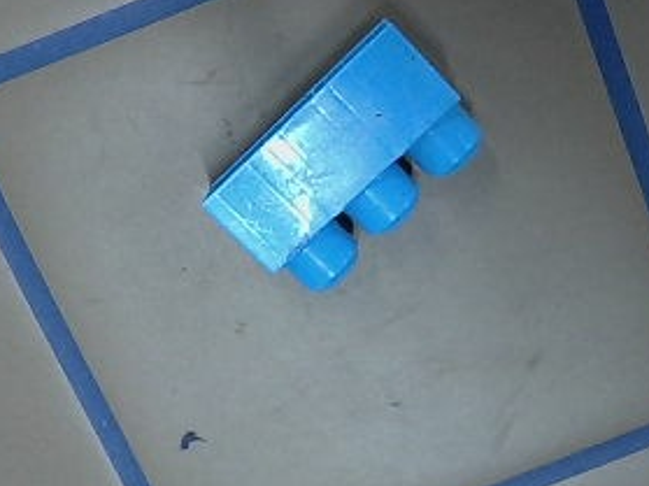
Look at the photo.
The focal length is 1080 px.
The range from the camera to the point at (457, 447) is 0.448m.
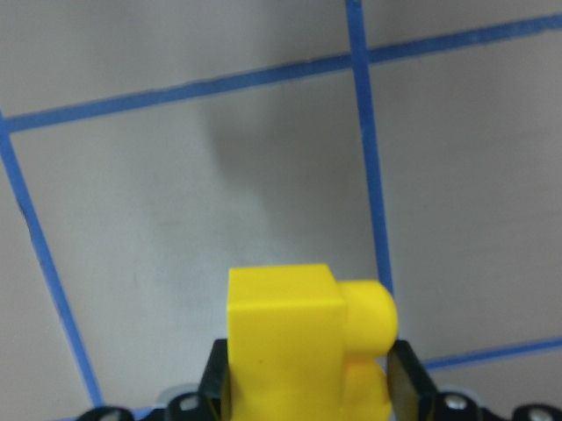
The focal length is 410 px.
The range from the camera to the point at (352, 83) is 0.276m.
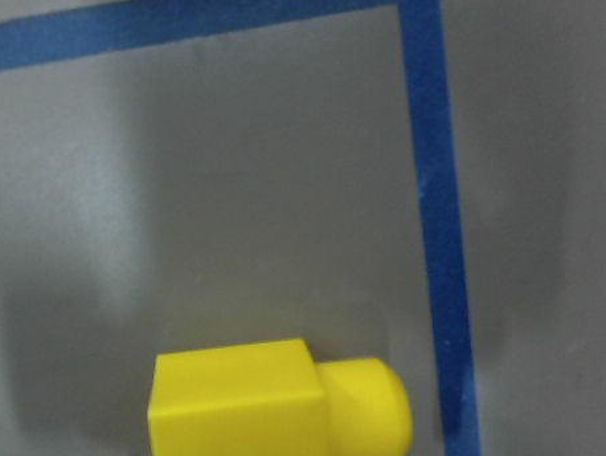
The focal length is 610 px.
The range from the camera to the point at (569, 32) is 0.153m.
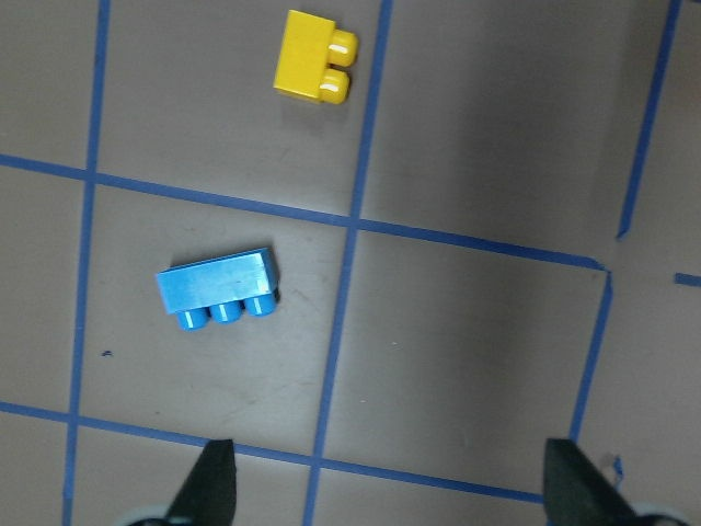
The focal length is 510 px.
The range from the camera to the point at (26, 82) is 0.447m.
